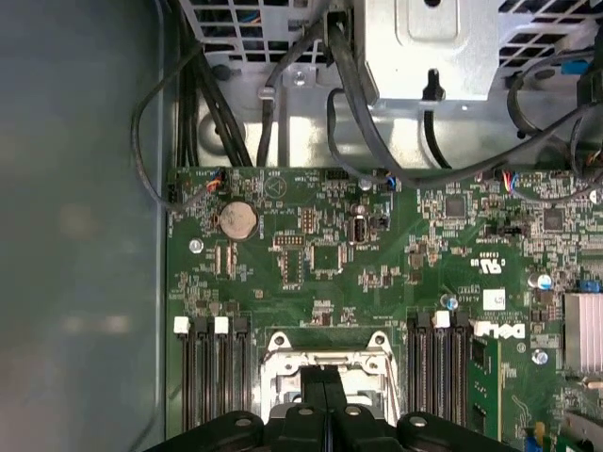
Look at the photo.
By what amount is point (391, 79) deeper than point (39, 294)? Answer in a sentence. The additional distance from the camera to point (391, 79), beyond point (39, 294), is 0.9 in.
Any idea how far the round coin battery at (236, 219) is from point (39, 294)? Answer in a sentence. The actual distance between the round coin battery at (236, 219) and point (39, 294) is close to 4.2 in.
From the camera's point of view, which is nearer: the round coin battery at (236, 219) or point (107, 328)? Answer in a sentence. Of the round coin battery at (236, 219) and point (107, 328), the lower depth value goes to point (107, 328).
Along the viewing direction, how far away is point (102, 421)? Answer in a sentence. Point (102, 421) has a depth from the camera of 5.6 in.
Looking at this photo, what's the depth of point (251, 419)? Answer in a sentence. Seen from the camera, point (251, 419) lies at a depth of 4.1 in.
Tell me the distance between the camera and point (365, 295). Answer in a sentence. The distance from the camera to point (365, 295) is 8.3 in.
